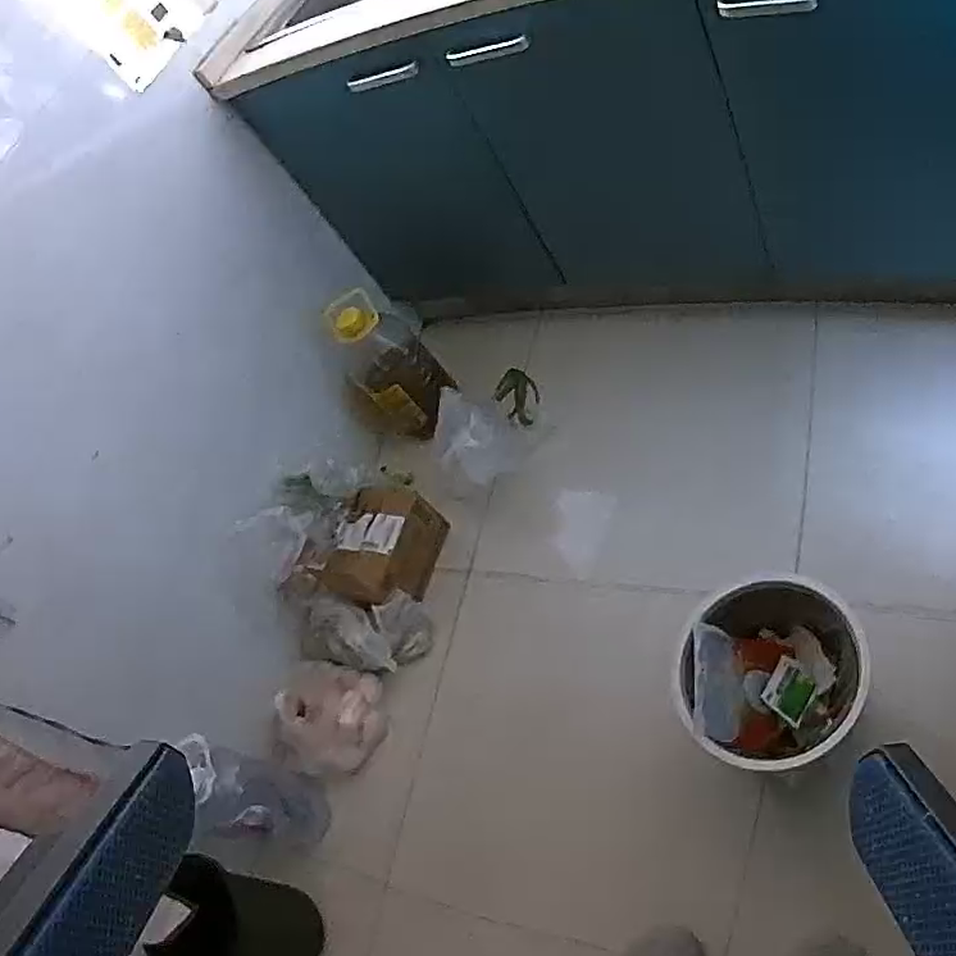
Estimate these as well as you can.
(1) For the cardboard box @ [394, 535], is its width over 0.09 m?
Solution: yep
